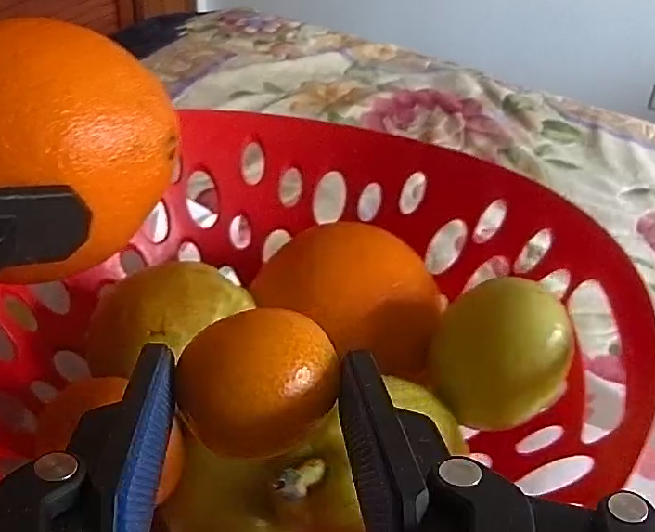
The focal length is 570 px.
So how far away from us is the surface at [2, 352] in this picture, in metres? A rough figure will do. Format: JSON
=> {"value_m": 0.18}
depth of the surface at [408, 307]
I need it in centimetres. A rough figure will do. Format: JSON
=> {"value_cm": 20}
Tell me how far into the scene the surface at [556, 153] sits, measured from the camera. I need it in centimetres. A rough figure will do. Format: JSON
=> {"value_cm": 94}
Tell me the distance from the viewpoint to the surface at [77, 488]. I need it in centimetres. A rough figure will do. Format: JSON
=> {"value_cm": 7}
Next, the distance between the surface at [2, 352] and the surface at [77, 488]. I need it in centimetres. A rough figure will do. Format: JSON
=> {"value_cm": 13}
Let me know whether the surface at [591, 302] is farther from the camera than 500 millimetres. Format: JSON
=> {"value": false}
